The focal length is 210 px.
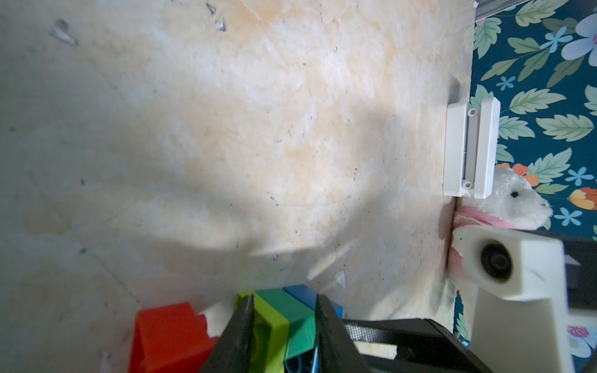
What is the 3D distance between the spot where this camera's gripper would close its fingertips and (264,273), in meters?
0.028

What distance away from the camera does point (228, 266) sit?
0.105 metres

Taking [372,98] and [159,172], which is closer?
[159,172]

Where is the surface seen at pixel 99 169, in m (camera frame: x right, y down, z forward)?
(-0.064, -0.006, 0.070)

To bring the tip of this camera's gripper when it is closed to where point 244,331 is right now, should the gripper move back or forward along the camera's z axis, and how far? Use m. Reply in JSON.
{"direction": "back", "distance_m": 0.020}

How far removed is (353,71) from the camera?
0.533 feet

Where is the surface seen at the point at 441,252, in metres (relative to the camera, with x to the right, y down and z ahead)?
(0.287, 0.112, 0.388)

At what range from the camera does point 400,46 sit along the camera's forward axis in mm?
215

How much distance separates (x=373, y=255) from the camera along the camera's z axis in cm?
20.4

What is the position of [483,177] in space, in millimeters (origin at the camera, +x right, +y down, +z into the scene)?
(304, -15, 323)

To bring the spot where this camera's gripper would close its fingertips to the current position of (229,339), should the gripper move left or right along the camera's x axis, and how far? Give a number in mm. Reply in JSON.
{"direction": "left", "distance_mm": 19}

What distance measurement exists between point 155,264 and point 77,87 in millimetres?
63

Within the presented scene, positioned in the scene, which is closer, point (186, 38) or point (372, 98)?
point (186, 38)

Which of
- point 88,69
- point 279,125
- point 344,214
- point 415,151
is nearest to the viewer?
point 88,69

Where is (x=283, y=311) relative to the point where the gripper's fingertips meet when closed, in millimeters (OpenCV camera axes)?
(-2, 3, 0)

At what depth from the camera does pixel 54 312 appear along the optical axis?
0.216ft

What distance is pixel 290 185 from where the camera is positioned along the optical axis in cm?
12.7

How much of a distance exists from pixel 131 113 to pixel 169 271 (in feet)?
0.195

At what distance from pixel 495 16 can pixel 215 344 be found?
76.8cm

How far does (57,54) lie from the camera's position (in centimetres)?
6.3

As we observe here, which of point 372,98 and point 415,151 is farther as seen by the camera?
point 415,151

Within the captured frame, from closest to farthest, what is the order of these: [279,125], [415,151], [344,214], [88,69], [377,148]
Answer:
[88,69] → [279,125] → [344,214] → [377,148] → [415,151]

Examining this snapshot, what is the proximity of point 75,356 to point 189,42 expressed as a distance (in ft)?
0.377

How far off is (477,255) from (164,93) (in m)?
0.158

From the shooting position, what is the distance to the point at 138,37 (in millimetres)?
75

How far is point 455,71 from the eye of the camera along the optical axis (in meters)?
0.370

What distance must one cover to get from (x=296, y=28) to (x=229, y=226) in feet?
0.370
